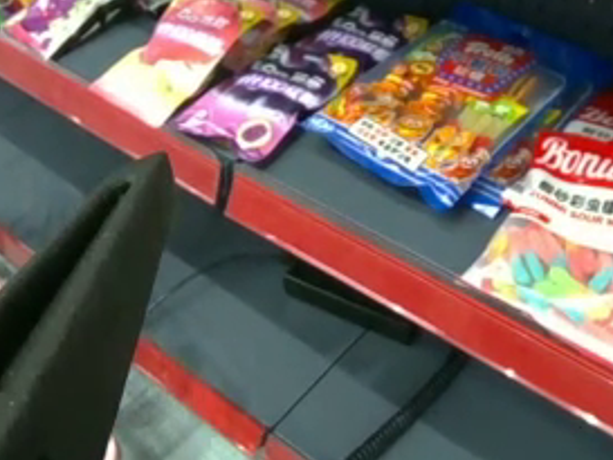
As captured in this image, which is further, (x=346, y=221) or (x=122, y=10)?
(x=122, y=10)

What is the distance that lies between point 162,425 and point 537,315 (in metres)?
0.734

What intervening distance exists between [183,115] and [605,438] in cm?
61.8

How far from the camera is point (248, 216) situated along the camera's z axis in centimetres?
66.3

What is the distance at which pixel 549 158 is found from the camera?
56.0 cm

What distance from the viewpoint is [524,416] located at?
904 millimetres

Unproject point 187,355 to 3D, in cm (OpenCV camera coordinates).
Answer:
(-15.5, 17.1, 104.3)

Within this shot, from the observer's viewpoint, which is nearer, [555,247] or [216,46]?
[555,247]

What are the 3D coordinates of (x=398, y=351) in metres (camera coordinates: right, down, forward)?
(0.129, 0.165, 1.004)

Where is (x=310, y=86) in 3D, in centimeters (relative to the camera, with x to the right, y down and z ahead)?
(0.8, -13.7, 70.7)

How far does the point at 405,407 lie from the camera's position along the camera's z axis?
0.934 m

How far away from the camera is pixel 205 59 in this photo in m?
0.741

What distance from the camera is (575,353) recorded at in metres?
0.487

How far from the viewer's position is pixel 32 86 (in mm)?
848

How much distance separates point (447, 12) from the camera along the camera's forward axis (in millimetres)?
766

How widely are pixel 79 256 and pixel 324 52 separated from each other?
2.180ft

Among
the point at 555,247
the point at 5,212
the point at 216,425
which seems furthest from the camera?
the point at 5,212

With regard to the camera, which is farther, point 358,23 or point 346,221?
point 358,23

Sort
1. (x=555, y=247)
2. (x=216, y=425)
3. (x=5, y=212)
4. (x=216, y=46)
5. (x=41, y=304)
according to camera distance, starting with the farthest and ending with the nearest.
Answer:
(x=5, y=212)
(x=216, y=425)
(x=216, y=46)
(x=555, y=247)
(x=41, y=304)

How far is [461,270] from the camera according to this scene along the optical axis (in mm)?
546

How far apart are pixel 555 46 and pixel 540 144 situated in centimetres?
15.2

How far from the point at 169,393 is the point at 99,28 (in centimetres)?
52.8

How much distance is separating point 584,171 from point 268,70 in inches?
13.17
